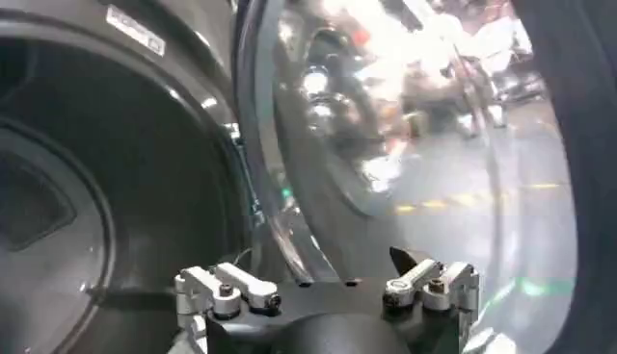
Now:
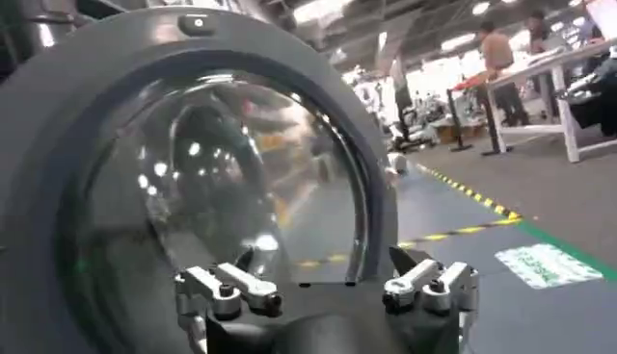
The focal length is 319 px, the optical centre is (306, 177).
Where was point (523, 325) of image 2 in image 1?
out of view
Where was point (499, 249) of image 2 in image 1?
out of view
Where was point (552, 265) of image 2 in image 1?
out of view
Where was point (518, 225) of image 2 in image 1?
out of view
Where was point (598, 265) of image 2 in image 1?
out of view
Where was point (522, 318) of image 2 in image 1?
out of view
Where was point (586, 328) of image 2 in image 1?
out of view
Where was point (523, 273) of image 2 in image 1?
out of view
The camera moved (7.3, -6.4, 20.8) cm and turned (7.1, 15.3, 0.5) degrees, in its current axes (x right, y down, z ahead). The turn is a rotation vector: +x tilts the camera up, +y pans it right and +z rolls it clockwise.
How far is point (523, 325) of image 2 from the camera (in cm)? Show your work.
Same point in image 1: out of view, so can't triangulate
Depth by eye ≈ 85.7 cm
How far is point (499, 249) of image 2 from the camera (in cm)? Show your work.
Same point in image 1: out of view, so can't triangulate
Depth by eye ≈ 135.8 cm
